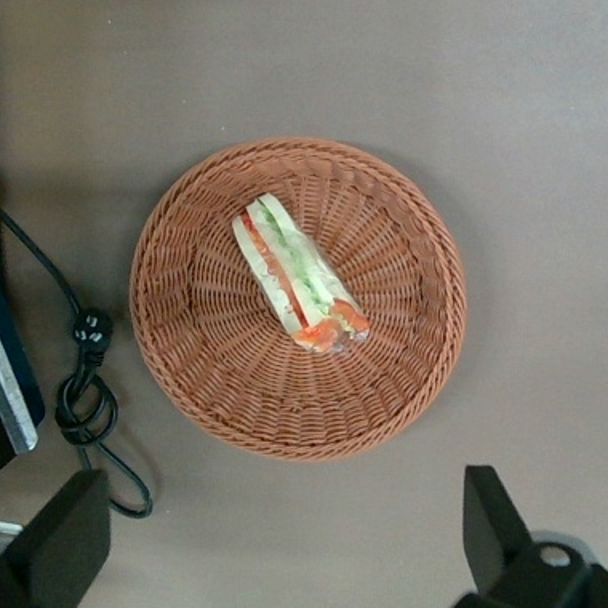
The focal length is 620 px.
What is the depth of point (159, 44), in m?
0.558
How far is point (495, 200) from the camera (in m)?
0.569
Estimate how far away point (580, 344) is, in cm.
59.0
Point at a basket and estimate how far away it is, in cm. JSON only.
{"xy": [277, 399], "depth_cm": 59.5}
